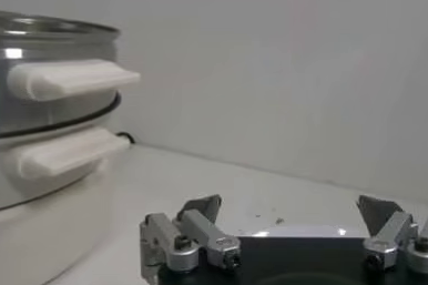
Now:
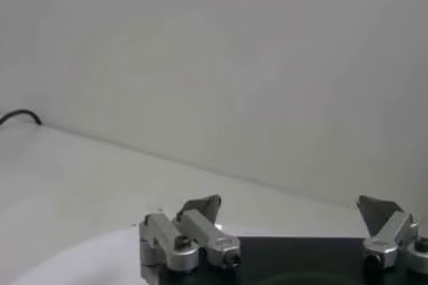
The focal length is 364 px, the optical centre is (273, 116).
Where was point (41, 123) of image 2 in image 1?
[134, 142]
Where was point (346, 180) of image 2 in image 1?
[423, 177]
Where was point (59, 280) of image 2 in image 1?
hidden
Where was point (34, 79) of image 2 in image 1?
[127, 103]
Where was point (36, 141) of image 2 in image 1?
[131, 159]
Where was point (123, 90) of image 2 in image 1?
[206, 107]
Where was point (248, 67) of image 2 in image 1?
[321, 77]
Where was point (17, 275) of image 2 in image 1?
hidden
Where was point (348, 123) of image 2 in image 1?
[422, 122]
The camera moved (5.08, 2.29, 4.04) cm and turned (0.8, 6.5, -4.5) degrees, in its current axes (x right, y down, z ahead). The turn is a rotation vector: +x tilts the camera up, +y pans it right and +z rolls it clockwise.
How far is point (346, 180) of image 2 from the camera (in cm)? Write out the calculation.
Match in image 1: (423, 177)
Lens distortion: small
Without the rotation = (423, 177) rotated by (-0.8, -6.5, 4.5) degrees = (372, 189)
Shift in x = 372 - 346 = 26 px
Pixels from centre = 372 - 273 = 99 px
Depth = (focal length · move right - pixels from centre · move ahead) / shift = (364 · 5.08 - 99 · 4.04) / 26 = (1849.12 - 399.96) / 26 = 1449.16 / 26 = 55.7 cm
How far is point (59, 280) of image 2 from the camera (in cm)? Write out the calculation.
Match in image 1: hidden, so can't triangulate
Depth ≈ 27.2 cm
